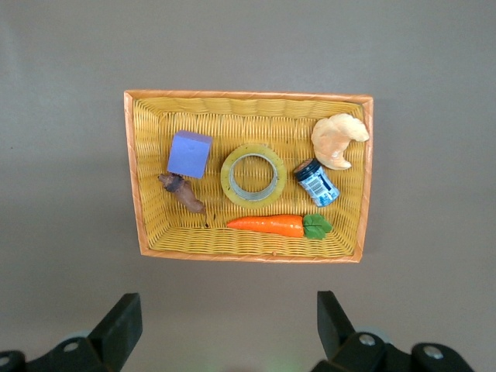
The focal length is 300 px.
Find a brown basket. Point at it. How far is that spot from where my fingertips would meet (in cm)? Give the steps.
Where the fingertips would meet: pixel (229, 296), depth ≈ 16.4 cm
Brown basket: pixel (280, 120), depth ≈ 53.3 cm
Ahead = object depth - fingertip depth = 53.3 - 16.4 = 36.9 cm
Right of the fingertips ≈ 6.5 cm
Down from the fingertips ≈ -17.8 cm
Total distance = sqrt(ahead^2 + right^2 + down^2) = sqrt(36.9^2 + 6.5^2 + (-17.8)^2) = 41.5 cm
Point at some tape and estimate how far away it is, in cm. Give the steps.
Location: (246, 199)
Edges: (221, 176), (287, 176)
Apparent span = 287 - 221 = 66 px
Real span ≈ 11.2 cm
Distance from the camera = focal length * real span / apparent span = 300 * 11.2 / 66 = 50.9 cm
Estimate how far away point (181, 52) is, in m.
0.52
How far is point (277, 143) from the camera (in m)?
0.54
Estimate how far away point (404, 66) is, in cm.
51.1
